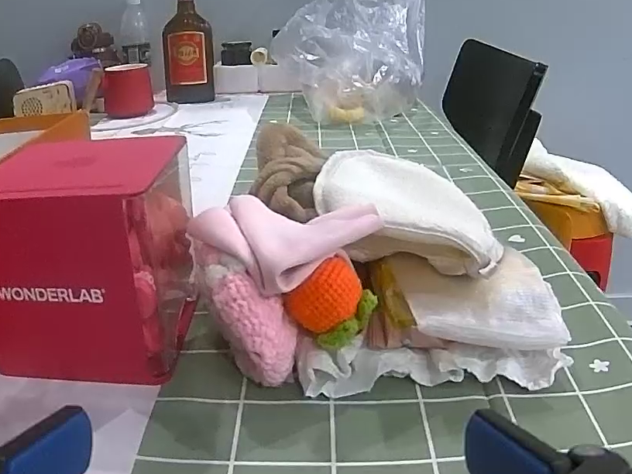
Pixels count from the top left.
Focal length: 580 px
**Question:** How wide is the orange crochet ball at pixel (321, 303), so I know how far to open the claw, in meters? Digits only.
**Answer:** 0.042

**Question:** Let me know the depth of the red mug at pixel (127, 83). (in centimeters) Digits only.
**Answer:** 99.3

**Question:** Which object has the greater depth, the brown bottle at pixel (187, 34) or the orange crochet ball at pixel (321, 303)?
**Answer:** brown bottle

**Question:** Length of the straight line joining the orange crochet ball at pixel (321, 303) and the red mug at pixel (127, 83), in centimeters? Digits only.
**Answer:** 82.8

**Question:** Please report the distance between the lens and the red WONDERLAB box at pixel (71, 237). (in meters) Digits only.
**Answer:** 0.292

